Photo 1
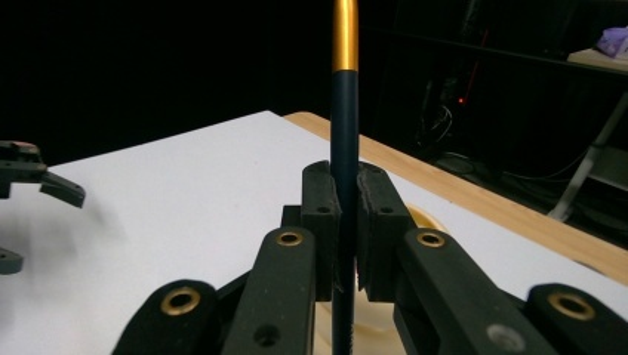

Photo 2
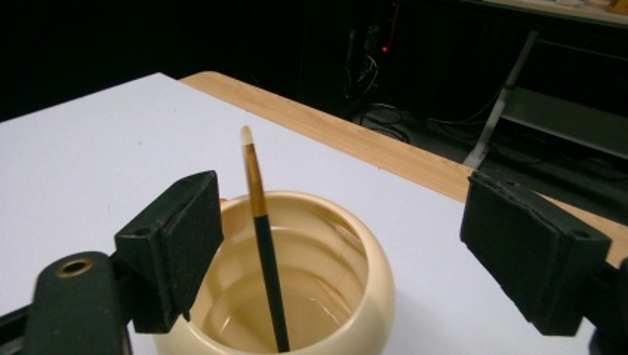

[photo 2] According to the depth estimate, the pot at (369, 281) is 127 mm from the camera.
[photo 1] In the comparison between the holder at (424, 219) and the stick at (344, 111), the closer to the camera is the stick.
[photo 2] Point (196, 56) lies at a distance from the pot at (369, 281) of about 1382 mm.
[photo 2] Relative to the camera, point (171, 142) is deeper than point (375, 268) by 239 mm.
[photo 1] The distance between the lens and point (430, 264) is 62 mm.
